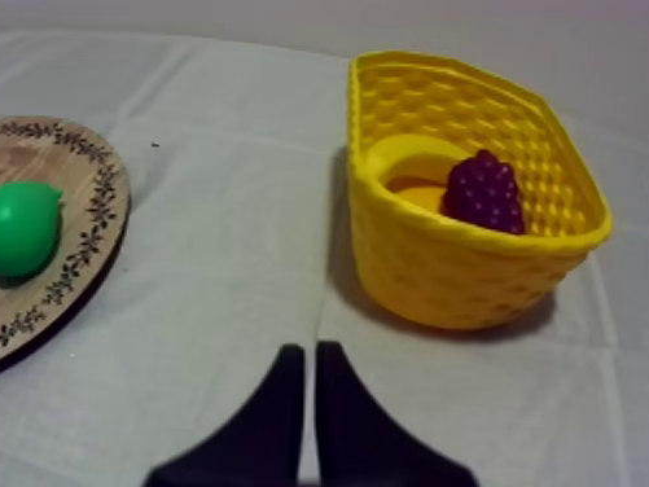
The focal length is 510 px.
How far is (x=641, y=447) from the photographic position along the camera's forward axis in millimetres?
280

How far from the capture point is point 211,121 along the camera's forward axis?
47.4 centimetres

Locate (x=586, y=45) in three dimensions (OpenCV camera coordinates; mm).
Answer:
(340, -258, 557)

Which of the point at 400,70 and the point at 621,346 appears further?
the point at 400,70

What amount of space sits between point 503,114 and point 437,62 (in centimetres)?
7.6

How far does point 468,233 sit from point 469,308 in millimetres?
70

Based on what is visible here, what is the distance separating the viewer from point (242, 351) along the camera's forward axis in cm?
30.3

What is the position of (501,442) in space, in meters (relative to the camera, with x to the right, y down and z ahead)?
(0.109, 0.122, 0.279)

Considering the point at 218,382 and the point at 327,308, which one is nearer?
the point at 218,382

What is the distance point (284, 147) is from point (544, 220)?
23.8 cm

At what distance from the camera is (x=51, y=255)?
0.32 meters

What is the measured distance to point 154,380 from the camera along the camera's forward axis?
279mm

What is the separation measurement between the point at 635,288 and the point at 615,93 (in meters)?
0.34

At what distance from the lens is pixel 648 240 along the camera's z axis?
0.44m

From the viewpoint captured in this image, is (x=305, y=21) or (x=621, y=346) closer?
(x=621, y=346)

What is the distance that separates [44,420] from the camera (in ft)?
0.81

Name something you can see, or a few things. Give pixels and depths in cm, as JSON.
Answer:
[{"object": "basket", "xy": [452, 272], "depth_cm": 27.7}, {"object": "grapes", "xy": [482, 192], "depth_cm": 37.9}]

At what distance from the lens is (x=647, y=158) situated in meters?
0.57
